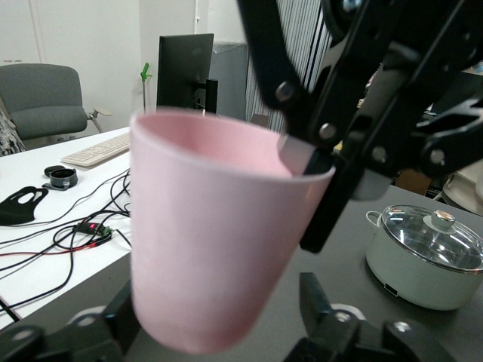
how long the cup at column 219, row 227 in real life
Use mm. Return JSON.
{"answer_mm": 96}

Looking at the picture, what's the actual width of the cup at column 219, row 227? Use mm. Return JSON.
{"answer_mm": 57}

